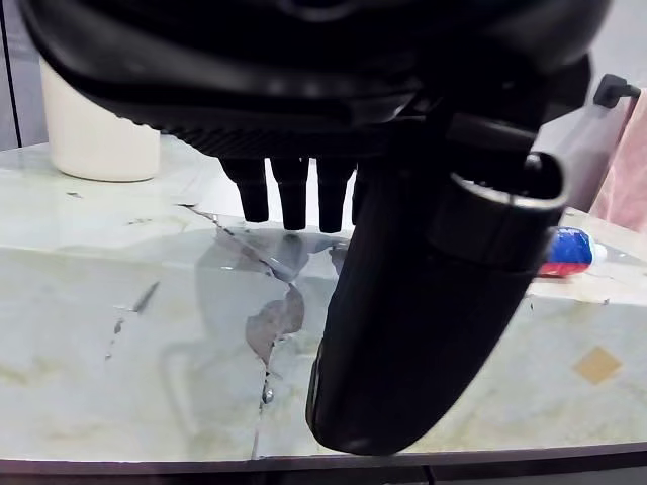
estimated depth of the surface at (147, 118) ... 5.5 cm
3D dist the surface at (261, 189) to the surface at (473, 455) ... 26.4 cm
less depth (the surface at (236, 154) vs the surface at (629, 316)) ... The surface at (236, 154)
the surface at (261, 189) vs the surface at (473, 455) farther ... The surface at (473, 455)
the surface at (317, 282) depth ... 16.9 cm
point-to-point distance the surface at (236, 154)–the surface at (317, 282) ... 10.0 cm
